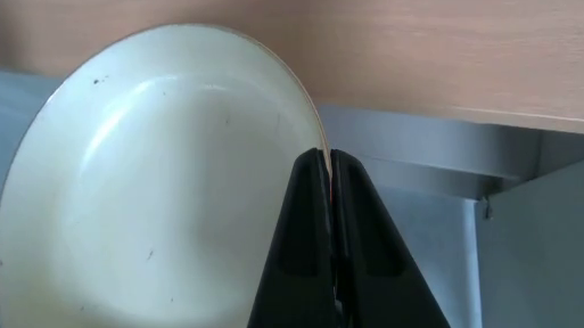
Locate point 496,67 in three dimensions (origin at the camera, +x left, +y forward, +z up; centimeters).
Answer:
(-11.3, 20.2, 5.3)

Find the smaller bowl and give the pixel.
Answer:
(153, 196)

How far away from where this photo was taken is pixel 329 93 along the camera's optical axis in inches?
8.73

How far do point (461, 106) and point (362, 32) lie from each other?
0.074 m

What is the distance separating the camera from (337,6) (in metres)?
0.236

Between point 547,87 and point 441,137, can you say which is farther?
point 441,137

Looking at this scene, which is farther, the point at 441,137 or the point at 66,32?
the point at 441,137

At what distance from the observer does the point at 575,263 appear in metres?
0.360

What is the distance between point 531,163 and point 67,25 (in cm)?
53.4

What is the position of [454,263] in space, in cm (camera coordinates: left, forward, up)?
(-34.9, 78.0, -21.3)

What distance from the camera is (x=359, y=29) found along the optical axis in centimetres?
22.9

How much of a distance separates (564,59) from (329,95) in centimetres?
12.6

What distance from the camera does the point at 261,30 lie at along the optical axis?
0.246 metres

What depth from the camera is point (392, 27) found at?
0.734 ft

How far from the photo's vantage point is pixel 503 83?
0.650 ft

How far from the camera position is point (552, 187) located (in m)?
0.416

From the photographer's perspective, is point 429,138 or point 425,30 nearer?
point 425,30
